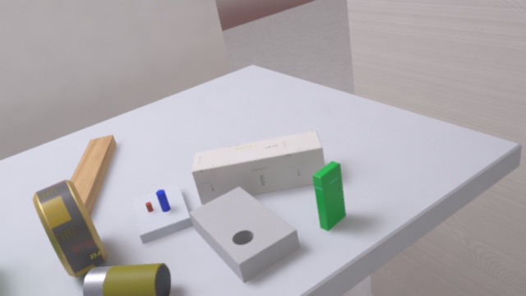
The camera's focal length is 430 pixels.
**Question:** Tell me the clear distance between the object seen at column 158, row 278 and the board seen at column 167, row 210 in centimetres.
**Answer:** 5.4 cm.

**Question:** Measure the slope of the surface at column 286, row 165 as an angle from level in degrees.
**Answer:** 90 deg.

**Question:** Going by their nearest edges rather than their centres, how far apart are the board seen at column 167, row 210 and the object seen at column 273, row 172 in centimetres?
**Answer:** 1.6 cm.

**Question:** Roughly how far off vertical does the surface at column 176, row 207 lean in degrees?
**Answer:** 90 deg.

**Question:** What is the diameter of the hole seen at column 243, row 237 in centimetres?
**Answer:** 1.9 cm.

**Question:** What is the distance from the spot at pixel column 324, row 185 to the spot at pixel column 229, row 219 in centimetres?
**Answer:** 9.4 cm.

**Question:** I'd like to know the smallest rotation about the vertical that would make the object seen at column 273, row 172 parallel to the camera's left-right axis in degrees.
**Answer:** 3 deg.

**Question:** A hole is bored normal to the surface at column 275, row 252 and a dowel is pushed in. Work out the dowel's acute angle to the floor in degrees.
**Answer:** 0 deg.

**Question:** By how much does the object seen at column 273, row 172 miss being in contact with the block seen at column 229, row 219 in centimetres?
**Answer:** 1.0 cm.

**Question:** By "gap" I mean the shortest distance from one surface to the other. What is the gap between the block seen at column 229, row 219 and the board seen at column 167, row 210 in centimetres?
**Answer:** 0.5 cm.

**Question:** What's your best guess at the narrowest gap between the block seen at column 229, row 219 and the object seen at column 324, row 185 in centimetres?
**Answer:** 3.0 cm.

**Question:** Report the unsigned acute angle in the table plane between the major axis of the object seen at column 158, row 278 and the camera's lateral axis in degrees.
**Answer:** 6 deg.

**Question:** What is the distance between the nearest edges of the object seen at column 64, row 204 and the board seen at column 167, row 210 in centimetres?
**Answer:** 3.3 cm.

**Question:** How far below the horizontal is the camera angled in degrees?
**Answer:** 28 deg.

